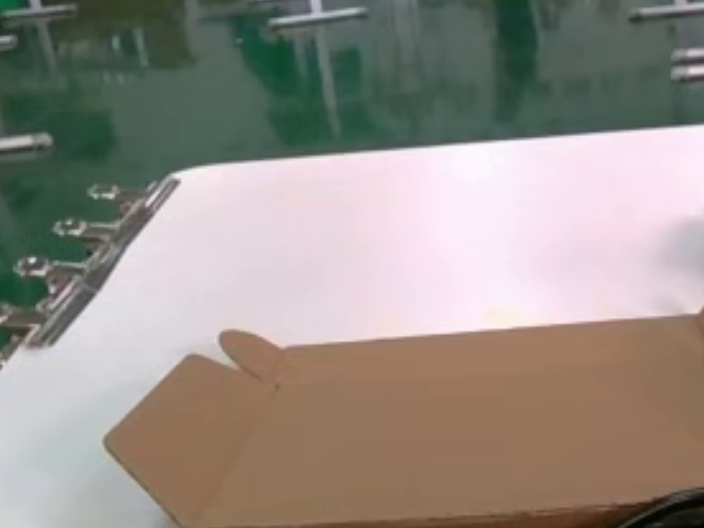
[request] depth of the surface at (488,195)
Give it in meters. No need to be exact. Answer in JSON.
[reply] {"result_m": 0.74}
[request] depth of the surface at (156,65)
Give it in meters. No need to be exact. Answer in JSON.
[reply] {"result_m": 4.96}
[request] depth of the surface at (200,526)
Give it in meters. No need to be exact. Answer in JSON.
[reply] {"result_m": 0.40}
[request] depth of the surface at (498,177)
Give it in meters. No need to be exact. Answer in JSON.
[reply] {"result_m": 0.77}
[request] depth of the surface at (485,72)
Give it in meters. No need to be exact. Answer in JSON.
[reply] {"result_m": 4.13}
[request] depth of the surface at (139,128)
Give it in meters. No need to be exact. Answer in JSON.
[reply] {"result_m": 4.03}
